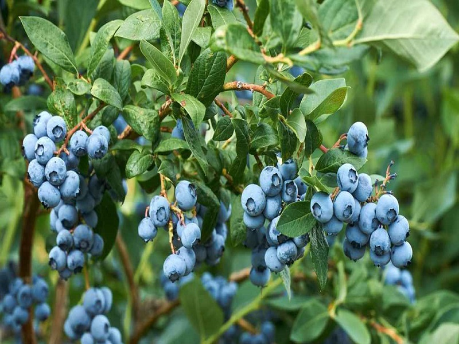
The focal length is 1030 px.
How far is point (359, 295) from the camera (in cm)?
71.0
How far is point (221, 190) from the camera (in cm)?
56.5
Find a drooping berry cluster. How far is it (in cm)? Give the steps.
Location: (271, 211)
Edges: (265, 285), (277, 164)
Apparent span = √((277 - 265)² + (285 - 164)²) = 122 px
True span ≈ 6.0 cm
Depth = focal length · true span / apparent span = 1030 · 6.0 / 122 = 50.7 cm
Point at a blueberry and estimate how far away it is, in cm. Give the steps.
Location: (322, 207)
Edges: (319, 192), (325, 222)
Apparent span = √((325 - 319)² + (222 - 192)²) = 31 px
True span ≈ 1.5 cm
Depth = focal length · true span / apparent span = 1030 · 1.5 / 31 = 49.8 cm
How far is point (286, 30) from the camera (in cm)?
46.1
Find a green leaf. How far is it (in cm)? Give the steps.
Location: (107, 223)
Edges: (104, 258), (107, 192)
Apparent span = √((107 - 104)² + (258 - 192)²) = 66 px
True span ≈ 3.8 cm
Depth = focal length · true span / apparent span = 1030 · 3.8 / 66 = 59.3 cm
